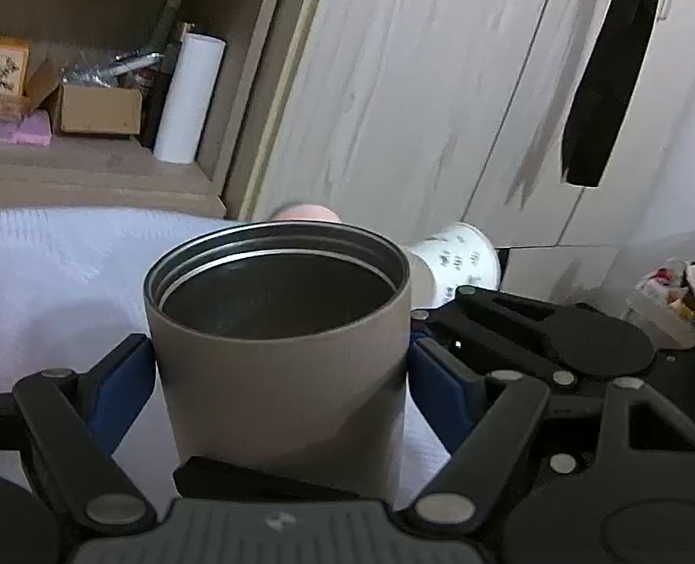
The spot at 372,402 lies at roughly 5.2 inches from the camera.
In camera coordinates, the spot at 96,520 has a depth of 2.3 inches.
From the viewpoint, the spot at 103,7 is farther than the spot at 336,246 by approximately 21.8 inches.
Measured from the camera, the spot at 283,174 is 26.7 inches away.
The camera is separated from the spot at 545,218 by 41.5 inches.
